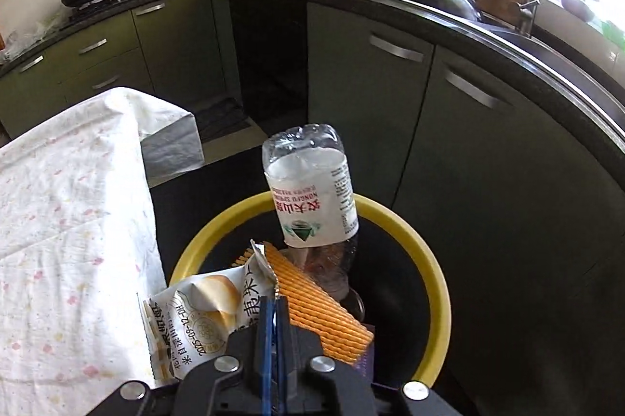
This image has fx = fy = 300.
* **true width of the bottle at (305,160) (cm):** 6
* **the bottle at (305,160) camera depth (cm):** 21
